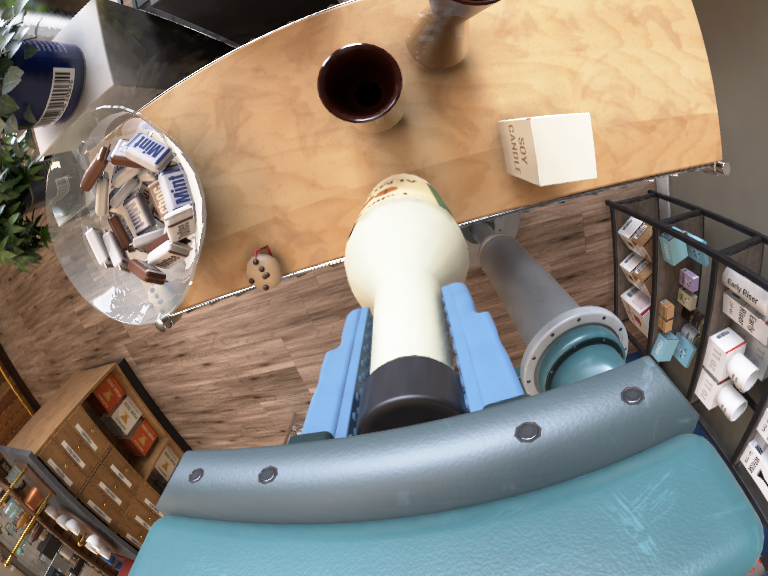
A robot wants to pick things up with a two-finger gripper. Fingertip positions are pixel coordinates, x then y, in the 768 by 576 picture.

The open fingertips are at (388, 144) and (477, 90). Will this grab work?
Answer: No

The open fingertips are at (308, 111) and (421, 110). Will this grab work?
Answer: Yes

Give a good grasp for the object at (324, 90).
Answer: [[320, 119], [408, 60]]

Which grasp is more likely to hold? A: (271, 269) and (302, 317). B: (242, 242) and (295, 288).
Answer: B

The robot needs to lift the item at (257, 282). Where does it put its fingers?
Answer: [[245, 249], [286, 287]]

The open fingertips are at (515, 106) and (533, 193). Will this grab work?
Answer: Yes

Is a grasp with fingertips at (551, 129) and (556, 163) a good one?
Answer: No

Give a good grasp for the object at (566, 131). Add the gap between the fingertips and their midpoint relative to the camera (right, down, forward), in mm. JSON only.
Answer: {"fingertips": [[543, 104], [560, 188]], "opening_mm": 82, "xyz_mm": [157, -131, 282]}

